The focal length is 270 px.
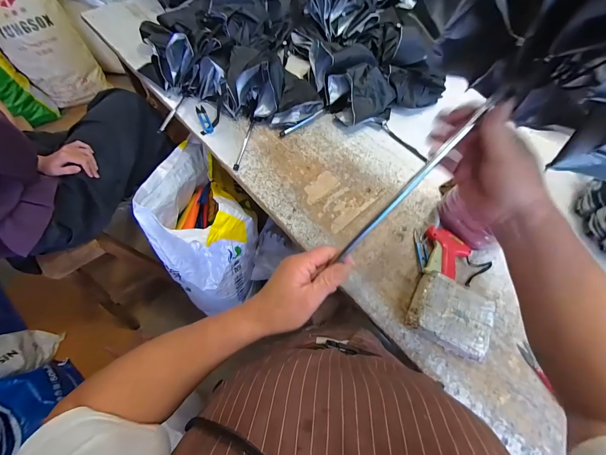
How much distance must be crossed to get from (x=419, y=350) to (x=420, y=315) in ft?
0.241

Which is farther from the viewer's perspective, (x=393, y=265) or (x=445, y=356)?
(x=393, y=265)

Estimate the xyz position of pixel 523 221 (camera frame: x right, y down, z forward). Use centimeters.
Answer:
(21.4, -0.6, 26.2)

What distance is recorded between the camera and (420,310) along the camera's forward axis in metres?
0.520

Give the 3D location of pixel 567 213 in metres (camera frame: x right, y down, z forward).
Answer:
(0.710, -0.038, 0.722)

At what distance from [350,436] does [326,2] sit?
1106 mm

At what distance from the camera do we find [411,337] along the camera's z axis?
539 millimetres

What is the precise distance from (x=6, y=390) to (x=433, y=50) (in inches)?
58.73

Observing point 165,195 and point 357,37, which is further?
point 357,37

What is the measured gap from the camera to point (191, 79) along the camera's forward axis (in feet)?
2.476

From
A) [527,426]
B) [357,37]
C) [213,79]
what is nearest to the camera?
[527,426]

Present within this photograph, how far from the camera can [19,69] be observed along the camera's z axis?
1.705 meters

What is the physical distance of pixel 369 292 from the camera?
574mm

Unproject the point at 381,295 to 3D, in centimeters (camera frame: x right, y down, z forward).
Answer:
(16.9, 14.6, 57.5)

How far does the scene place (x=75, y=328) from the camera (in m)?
1.208

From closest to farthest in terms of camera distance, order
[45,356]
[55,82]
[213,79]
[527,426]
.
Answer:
[527,426] → [213,79] → [45,356] → [55,82]

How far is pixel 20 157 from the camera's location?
556 millimetres

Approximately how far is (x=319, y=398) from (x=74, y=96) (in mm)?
2563

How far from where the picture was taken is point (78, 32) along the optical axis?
69.53 inches

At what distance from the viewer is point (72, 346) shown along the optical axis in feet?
3.949

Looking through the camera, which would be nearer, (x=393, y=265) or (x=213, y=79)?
(x=393, y=265)

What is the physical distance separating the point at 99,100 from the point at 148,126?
138mm

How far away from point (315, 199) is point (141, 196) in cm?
44.1
